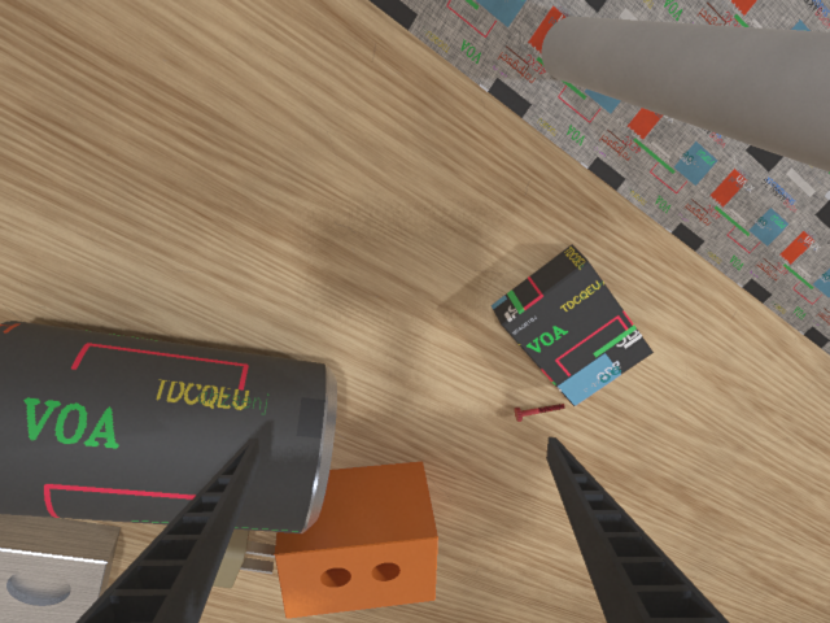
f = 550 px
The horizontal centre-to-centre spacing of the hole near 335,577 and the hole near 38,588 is 14.1 centimetres.
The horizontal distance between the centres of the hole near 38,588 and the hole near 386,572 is 16.3 centimetres.
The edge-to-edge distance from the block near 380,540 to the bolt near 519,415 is 5.2 centimetres.
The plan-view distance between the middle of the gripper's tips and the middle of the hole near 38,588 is 20.7 centimetres.
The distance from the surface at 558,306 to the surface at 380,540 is 12.6 centimetres.
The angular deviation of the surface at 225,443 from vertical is 53°.
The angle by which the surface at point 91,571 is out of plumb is 90°.
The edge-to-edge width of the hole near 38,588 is 2.7 centimetres.
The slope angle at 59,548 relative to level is 90°.
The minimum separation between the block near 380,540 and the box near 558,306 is 7.9 centimetres.
